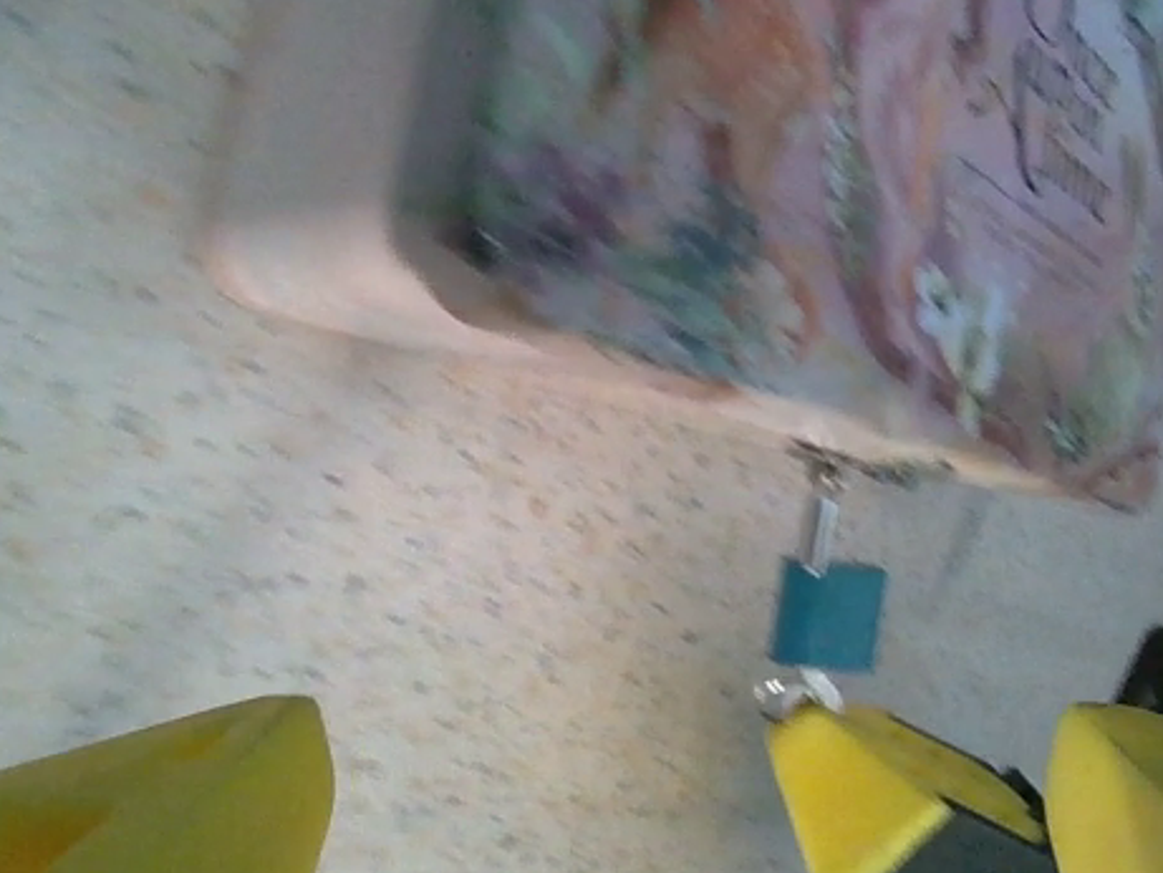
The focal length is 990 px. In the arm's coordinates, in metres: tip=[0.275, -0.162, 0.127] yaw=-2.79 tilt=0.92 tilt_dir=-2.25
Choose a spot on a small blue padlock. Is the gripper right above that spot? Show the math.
Small blue padlock: pixel (828, 611)
Going straight down, the gripper lands at: (192, 559)
Gap right in the image ≈ 0.112 m
Gap up in the image ≈ -0.021 m
Image right, in the arm's axes = (cos(yaw), sin(yaw)) = (cos(-2.79), sin(-2.79)) = (-0.939, -0.344)
Image up, in the arm's axes = (-sin(yaw), cos(yaw)) = (0.344, -0.939)
Move = gap right · image right + gap up · image up = 0.112 · (-0.939, -0.344) + (-0.021) · (0.344, -0.939) = (-0.112, -0.019) m
Target = tip + move = (0.275, -0.162) + (-0.112, -0.019) = (0.163, -0.181) m
Length of the move = √((-0.112)² + (-0.019)²) = 0.114 m
Lined up (within 0.02 m)? 0.114 ≥ 0.02, so no
